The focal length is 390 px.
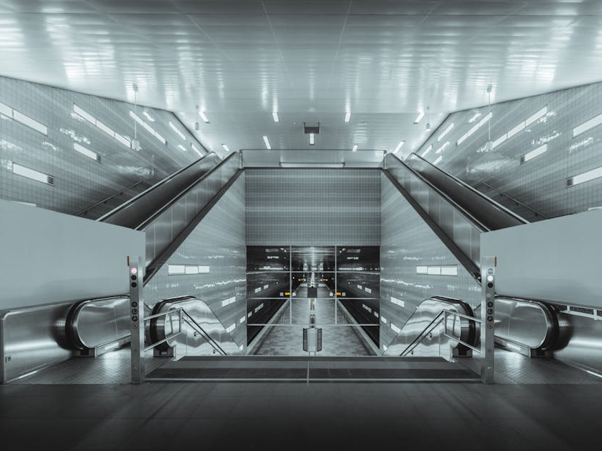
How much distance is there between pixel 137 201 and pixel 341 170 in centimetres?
888

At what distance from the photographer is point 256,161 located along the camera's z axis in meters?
21.9

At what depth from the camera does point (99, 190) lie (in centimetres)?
1152

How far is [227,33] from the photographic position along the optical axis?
719 centimetres

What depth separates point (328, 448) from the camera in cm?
308

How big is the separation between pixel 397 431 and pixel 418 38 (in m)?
6.61

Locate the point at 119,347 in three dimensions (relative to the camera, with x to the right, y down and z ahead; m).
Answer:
(-3.32, 2.25, 7.29)

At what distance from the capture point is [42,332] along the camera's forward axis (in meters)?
5.61

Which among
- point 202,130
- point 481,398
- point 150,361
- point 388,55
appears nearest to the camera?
point 481,398

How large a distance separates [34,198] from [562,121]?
1269 cm

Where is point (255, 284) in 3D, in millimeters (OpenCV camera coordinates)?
(-2504, 3248, 21642)

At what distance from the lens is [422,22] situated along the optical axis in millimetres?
6565

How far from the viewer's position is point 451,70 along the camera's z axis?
8.86 m

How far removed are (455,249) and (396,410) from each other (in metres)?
6.07

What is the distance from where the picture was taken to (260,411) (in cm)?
385

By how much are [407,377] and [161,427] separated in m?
3.11

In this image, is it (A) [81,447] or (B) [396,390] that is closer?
(A) [81,447]

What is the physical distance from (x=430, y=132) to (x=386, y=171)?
424 cm

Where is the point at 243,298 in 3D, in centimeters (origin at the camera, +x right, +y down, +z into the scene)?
(-249, 314, 1700)

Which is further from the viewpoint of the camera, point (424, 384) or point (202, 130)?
point (202, 130)

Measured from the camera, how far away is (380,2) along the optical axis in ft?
19.6

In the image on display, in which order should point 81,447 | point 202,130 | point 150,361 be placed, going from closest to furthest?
1. point 81,447
2. point 150,361
3. point 202,130

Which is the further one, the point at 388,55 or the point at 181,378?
the point at 388,55
